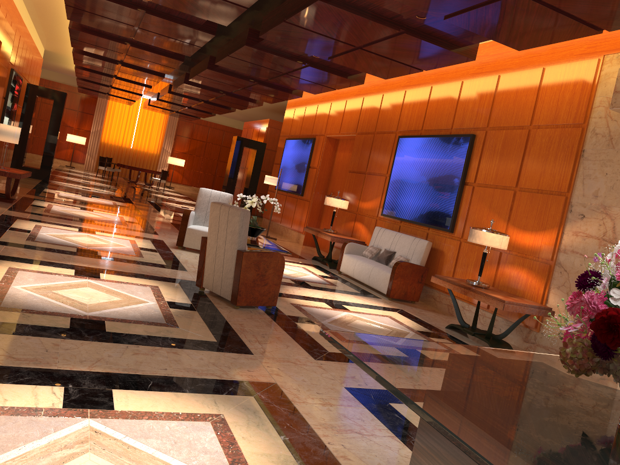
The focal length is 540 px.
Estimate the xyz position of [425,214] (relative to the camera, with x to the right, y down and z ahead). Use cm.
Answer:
(181, 5, 837)

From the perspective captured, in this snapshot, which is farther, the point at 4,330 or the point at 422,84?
the point at 422,84

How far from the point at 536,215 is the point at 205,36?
549 cm

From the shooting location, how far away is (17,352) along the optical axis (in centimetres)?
307

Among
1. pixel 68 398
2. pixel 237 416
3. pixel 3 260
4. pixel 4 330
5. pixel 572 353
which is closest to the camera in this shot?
pixel 572 353

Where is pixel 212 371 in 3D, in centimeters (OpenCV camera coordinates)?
(-62, 103, 344)

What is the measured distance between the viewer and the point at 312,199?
12.7 metres

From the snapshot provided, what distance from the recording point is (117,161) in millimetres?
26318

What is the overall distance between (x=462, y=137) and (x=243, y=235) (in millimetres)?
4193

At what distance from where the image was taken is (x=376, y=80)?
35.6 ft

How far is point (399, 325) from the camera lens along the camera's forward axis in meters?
6.10

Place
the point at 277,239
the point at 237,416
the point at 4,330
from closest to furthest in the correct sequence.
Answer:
the point at 237,416
the point at 4,330
the point at 277,239

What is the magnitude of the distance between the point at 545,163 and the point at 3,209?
25.2ft

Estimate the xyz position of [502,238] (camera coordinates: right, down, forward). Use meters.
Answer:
(2.17, 0.31, 6.07)

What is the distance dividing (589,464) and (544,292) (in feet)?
17.2

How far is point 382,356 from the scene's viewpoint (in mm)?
1889

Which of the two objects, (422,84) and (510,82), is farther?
(422,84)

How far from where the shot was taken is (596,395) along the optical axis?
200 cm

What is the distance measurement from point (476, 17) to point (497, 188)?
2.64 meters

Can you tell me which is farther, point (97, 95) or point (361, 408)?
point (97, 95)

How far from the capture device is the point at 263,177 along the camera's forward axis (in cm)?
1923

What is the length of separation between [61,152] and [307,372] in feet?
81.4

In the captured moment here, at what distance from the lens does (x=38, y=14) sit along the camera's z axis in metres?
13.6
